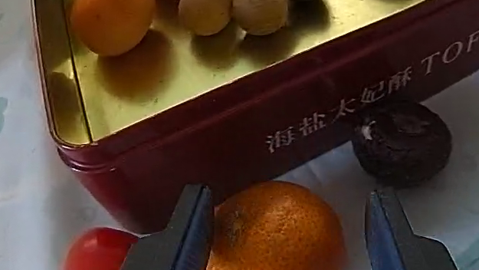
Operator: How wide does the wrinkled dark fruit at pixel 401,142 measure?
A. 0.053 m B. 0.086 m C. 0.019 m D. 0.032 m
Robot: D
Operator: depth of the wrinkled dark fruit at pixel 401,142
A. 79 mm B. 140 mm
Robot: B
